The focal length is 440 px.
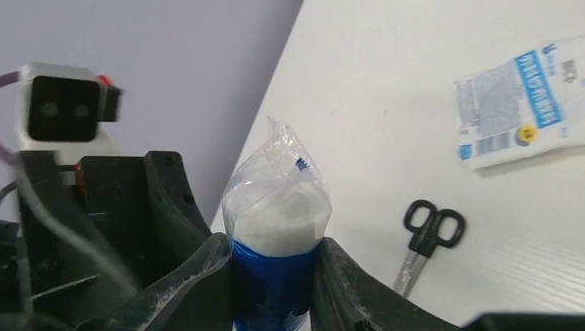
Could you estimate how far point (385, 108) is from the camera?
49.8cm

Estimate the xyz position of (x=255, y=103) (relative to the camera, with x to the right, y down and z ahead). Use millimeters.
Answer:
(-67, -111, 789)

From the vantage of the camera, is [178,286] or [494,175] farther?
[494,175]

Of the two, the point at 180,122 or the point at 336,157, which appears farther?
the point at 180,122

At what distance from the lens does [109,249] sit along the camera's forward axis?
18.5 centimetres

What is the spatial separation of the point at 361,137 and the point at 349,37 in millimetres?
172

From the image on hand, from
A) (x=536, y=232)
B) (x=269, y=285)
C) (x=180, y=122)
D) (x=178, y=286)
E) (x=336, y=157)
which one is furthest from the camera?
(x=180, y=122)

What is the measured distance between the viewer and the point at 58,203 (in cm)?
20.6

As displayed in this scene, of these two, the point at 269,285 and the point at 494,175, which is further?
the point at 494,175

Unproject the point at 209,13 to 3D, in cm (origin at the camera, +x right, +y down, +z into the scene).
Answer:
(-13.6, -24.7, 71.8)

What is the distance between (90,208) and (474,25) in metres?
0.396

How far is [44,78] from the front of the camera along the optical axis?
242 mm

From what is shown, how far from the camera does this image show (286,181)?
0.118m

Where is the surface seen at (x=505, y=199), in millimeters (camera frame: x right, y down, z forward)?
(171, 28, 352)

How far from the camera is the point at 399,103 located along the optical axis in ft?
1.592

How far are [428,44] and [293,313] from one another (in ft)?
1.410

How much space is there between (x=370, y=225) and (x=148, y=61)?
43.9cm

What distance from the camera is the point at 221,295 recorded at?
10.0 cm

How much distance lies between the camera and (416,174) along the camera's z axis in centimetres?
43.0

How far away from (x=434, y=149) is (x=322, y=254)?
333 millimetres

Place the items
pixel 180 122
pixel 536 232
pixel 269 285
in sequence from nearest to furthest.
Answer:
pixel 269 285 → pixel 536 232 → pixel 180 122

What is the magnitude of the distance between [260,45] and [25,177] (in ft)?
2.006

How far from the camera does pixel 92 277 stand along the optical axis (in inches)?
7.14
